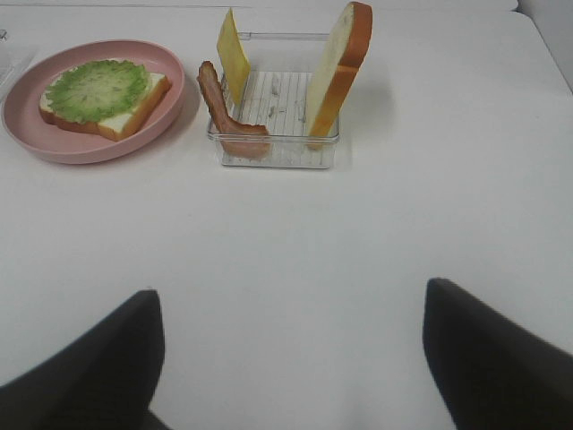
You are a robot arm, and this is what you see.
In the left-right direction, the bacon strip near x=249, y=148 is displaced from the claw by 31 mm left.
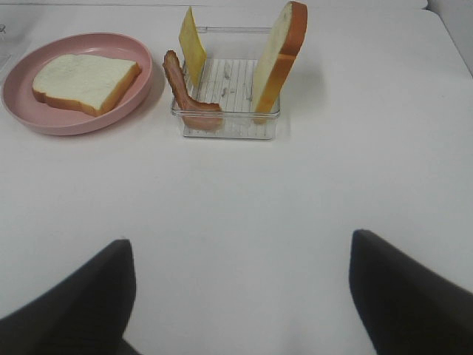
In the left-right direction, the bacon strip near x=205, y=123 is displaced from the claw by 31 mm left.
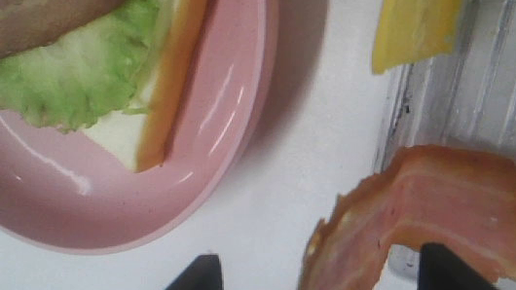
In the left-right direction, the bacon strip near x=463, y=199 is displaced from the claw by 55 mm right.
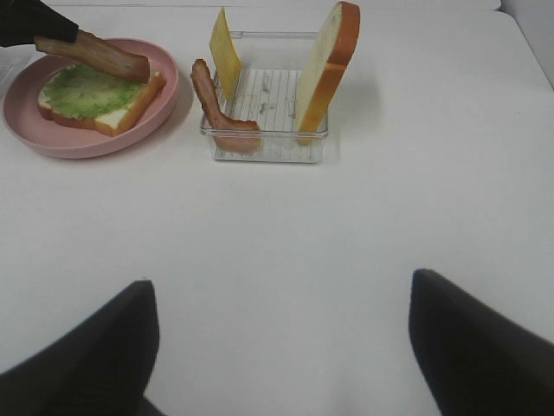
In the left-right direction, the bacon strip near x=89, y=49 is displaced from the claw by 193 mm left.
